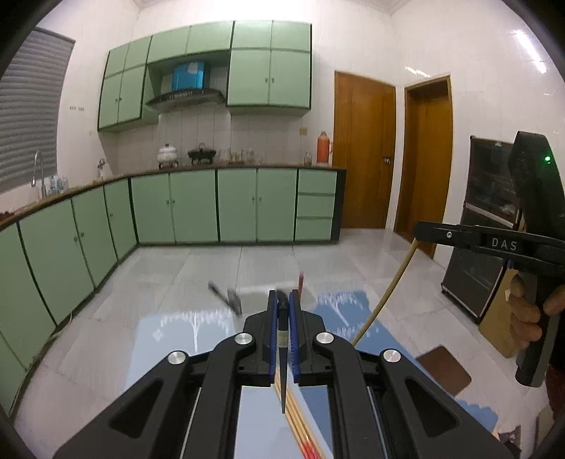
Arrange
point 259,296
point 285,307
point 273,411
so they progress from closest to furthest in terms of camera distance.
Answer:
point 285,307
point 273,411
point 259,296

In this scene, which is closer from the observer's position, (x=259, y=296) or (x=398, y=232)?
(x=259, y=296)

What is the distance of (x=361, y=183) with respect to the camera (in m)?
2.560

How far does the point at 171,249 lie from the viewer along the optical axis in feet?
6.513

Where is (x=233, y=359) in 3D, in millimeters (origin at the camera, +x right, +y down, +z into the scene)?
(-16, 40, 63)

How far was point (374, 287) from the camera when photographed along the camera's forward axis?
149.8 cm

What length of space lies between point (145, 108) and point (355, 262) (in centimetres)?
261.1

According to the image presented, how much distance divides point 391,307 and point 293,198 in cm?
126.6

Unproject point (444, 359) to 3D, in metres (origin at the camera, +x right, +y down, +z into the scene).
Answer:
(0.626, 0.463, 0.564)

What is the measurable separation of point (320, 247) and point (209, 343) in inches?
72.93

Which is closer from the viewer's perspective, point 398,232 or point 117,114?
point 117,114

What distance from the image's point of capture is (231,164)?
183.5cm

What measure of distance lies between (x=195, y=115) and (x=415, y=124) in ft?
8.936

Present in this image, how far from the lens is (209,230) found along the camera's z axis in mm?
2016

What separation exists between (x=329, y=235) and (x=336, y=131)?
1252 millimetres

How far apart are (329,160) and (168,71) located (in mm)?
2240

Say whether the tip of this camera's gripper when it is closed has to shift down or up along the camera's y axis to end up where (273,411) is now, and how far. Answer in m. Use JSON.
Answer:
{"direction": "down", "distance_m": 0.242}

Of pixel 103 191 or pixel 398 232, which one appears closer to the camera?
pixel 103 191

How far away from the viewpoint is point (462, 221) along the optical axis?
1.150 m

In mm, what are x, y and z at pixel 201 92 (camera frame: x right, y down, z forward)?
(-756, -1374, 1569)

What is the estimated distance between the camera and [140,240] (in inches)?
77.16

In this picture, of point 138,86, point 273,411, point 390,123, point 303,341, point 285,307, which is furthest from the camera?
point 390,123

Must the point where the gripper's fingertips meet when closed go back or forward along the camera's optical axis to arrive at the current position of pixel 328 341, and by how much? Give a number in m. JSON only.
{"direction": "back", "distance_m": 0.057}

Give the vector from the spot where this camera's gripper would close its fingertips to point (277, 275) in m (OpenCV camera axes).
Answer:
(-0.040, 0.233, 1.516)

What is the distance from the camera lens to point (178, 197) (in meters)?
1.853

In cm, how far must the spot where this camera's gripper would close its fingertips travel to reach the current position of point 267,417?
27.8

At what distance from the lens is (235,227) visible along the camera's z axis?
6.684 feet
